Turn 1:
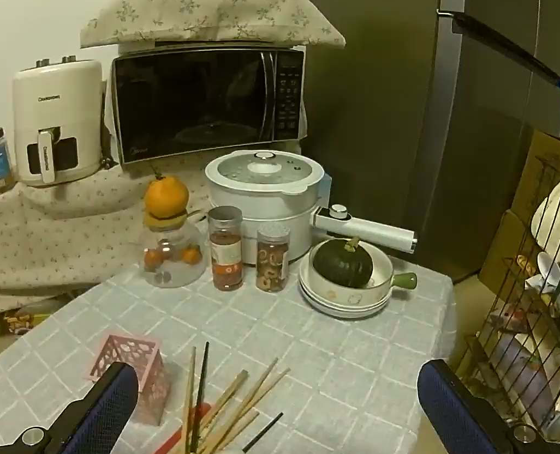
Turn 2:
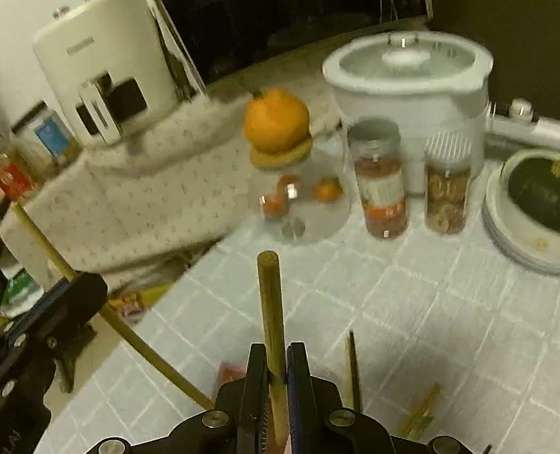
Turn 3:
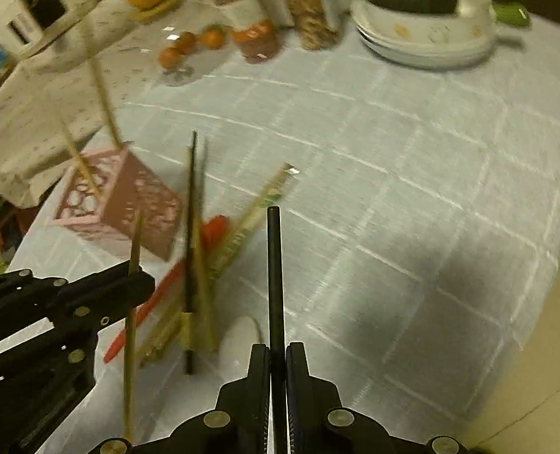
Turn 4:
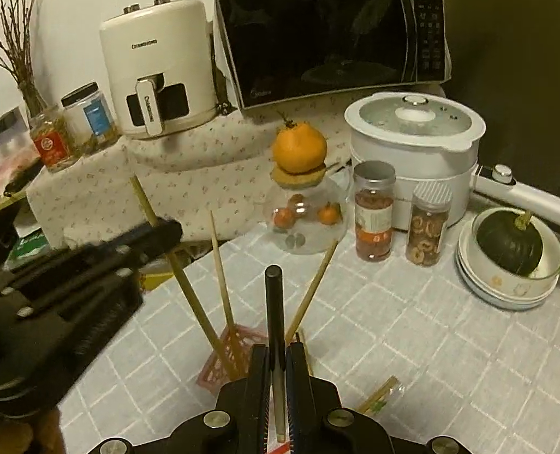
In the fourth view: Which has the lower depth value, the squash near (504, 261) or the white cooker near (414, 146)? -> the squash
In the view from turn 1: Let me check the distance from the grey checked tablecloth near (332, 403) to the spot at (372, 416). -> around 0.060 meters
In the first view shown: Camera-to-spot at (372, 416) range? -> around 0.392 meters
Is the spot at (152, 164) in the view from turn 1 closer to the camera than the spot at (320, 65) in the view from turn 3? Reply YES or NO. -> NO
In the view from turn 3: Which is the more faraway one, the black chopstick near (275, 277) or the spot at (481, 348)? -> the spot at (481, 348)
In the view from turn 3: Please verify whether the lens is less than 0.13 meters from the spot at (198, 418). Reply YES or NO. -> YES
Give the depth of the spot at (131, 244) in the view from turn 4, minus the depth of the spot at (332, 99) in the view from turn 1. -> -0.816 meters
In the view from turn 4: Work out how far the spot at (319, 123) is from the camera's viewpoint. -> around 0.711 meters
